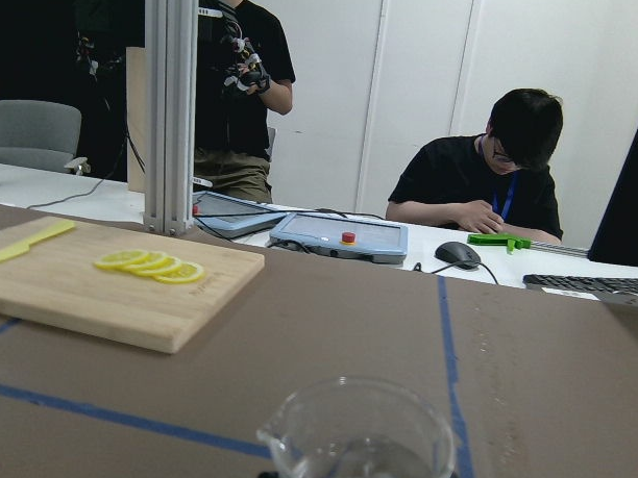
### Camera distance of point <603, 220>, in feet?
about 2.2 feet

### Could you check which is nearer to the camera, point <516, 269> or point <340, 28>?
point <516, 269>

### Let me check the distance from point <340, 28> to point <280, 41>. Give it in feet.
about 2.7 feet

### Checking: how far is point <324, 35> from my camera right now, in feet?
about 7.9 feet

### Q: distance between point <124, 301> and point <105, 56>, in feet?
about 4.0 feet

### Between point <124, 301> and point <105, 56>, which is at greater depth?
point <105, 56>

